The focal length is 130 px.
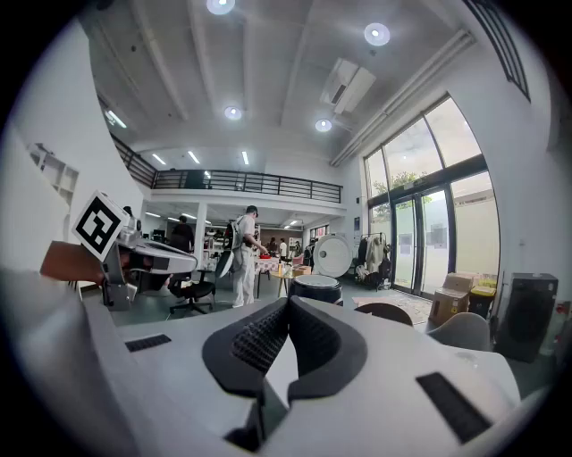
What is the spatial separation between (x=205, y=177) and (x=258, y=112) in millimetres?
3489

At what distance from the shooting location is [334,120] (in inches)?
155.86

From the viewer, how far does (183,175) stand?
4869 millimetres

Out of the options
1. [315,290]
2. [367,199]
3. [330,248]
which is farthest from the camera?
[367,199]

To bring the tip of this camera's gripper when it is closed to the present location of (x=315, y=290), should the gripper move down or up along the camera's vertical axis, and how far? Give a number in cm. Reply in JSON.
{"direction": "down", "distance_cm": 22.1}

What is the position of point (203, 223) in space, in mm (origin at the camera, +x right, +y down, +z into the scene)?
(-3278, -342, 4742)

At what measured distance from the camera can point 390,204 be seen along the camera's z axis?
11.545 feet

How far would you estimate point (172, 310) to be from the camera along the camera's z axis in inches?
61.63

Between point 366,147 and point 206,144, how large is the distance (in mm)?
6843

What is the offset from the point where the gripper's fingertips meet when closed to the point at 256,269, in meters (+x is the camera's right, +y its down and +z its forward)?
(-0.675, 0.750, 2.760)

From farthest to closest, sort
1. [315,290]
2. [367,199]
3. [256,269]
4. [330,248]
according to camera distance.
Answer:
1. [367,199]
2. [256,269]
3. [330,248]
4. [315,290]

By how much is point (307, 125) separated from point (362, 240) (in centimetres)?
503.1

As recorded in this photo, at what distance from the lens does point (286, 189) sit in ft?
17.91

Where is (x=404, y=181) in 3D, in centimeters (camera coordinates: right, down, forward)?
(333.9, -146.5, 306.4)

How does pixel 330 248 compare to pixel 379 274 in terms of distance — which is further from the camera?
pixel 379 274

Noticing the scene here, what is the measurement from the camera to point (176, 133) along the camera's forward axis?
4.37 metres

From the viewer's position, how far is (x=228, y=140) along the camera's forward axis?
16.889 ft

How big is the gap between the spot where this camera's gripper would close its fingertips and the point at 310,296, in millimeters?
566

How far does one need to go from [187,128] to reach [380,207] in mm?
8486

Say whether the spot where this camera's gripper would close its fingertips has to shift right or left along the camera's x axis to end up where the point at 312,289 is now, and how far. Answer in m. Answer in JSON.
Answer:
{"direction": "right", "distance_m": 0.121}

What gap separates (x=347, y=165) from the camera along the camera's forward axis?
214.39 inches

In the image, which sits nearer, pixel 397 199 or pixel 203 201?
pixel 397 199

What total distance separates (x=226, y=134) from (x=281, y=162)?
9.194 feet

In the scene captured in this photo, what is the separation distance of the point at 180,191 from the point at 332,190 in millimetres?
6534

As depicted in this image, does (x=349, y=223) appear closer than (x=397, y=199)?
No

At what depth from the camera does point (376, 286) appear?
3245 mm

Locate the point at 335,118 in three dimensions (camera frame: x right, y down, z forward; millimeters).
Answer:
(1725, -4169, 3934)
